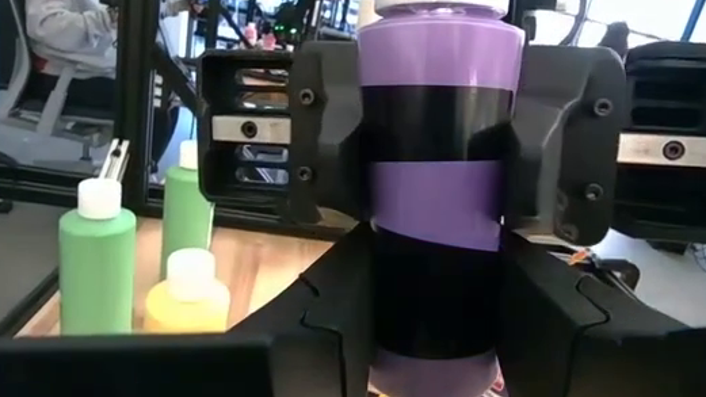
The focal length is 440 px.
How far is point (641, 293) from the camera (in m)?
2.50
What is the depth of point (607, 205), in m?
0.13
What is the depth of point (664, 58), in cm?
13.7
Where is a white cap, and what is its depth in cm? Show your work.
Location: (100, 191)
Endpoints: (99, 179), (99, 218)
Apparent size = 218 - 179 = 39 px
Actual size ~ 3.0 cm
Distance = focal length * actual size / apparent size = 440 * 3.0 / 39 = 33.8 cm
